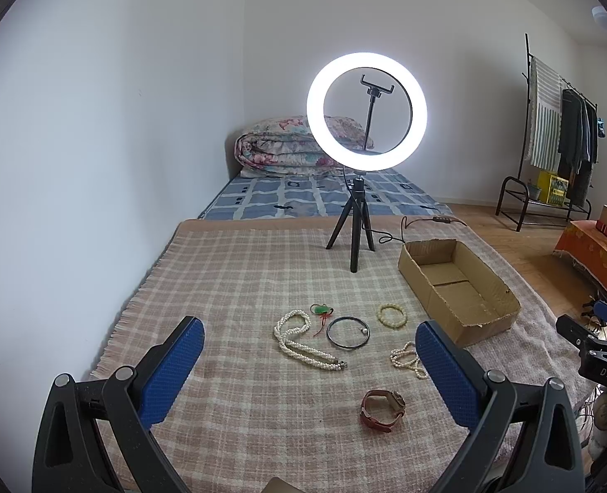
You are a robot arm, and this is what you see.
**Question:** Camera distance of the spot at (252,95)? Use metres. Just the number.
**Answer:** 1.523

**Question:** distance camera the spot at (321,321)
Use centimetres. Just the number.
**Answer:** 42.9

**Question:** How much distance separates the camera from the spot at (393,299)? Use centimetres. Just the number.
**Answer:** 47.2

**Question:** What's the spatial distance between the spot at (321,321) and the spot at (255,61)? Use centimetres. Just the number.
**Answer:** 173.7

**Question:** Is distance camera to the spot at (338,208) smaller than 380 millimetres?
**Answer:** No.

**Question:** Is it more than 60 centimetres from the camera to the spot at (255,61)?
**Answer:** Yes.

